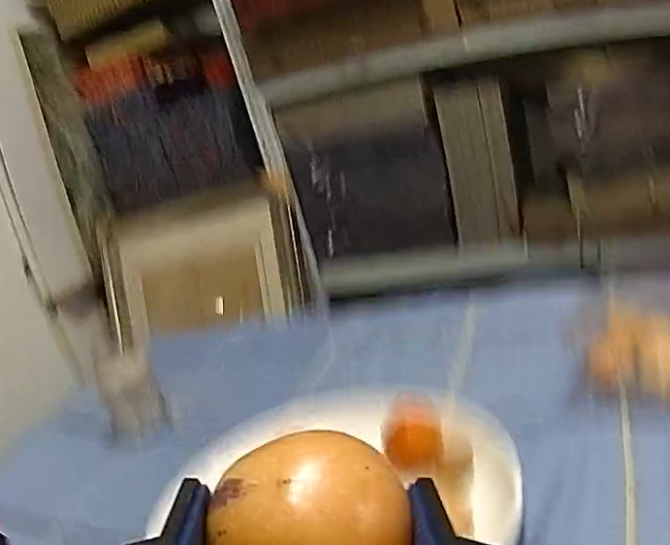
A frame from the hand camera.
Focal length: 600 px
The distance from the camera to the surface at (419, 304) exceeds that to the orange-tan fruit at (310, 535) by 62 centimetres.
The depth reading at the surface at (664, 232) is 122 centimetres.
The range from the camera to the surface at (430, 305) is 71 centimetres.
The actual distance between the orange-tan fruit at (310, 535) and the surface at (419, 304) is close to 63 centimetres.
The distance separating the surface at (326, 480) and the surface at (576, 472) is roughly 34 centimetres.
